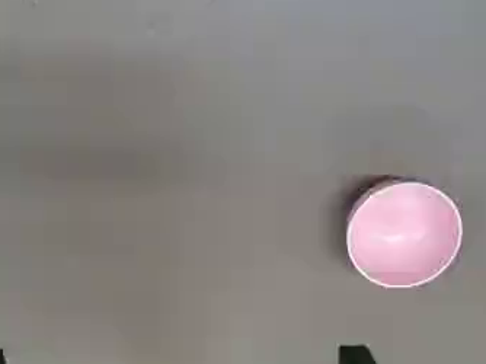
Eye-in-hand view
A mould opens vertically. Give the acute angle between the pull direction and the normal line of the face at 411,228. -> around 12 deg
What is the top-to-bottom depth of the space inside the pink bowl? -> around 0.027 meters
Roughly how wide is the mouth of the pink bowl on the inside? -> around 0.119 meters
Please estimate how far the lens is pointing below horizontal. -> around 70 deg
